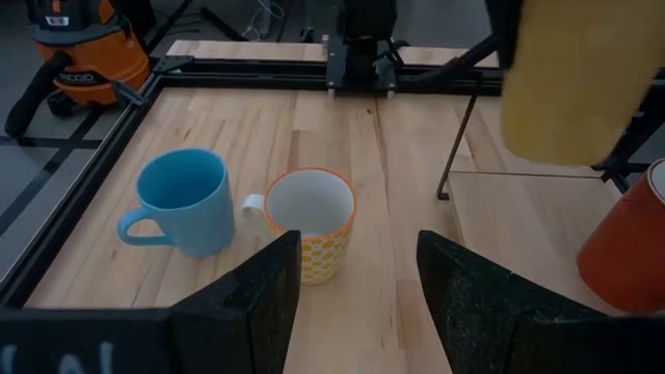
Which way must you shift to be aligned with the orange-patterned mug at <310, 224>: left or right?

Left

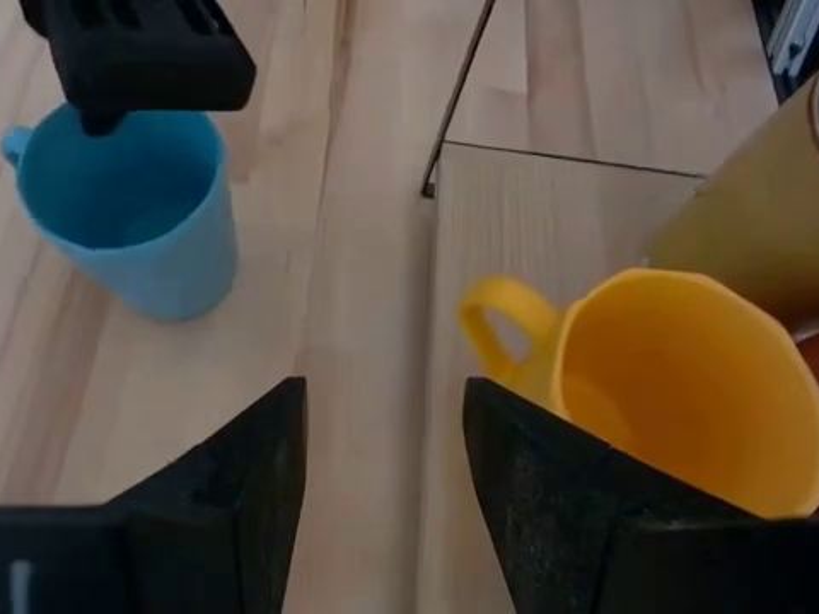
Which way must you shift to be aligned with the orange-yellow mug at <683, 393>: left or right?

Right

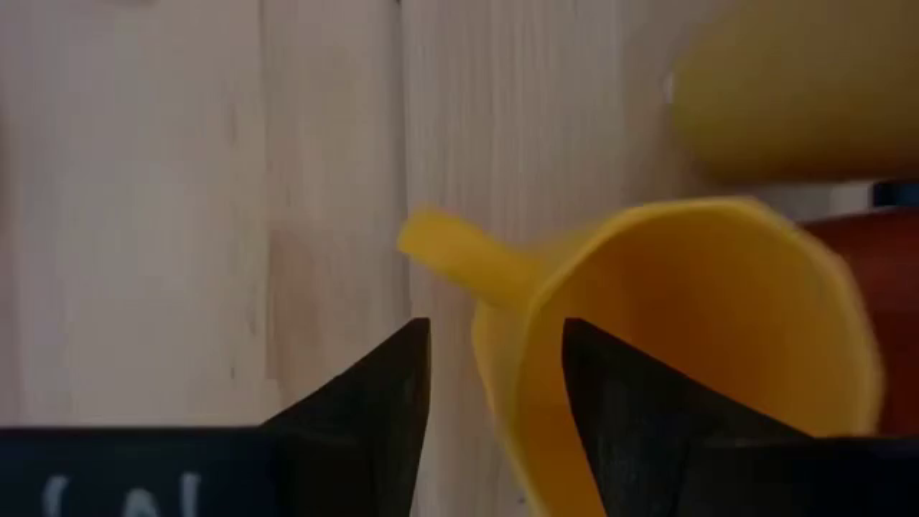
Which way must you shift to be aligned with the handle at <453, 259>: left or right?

Left

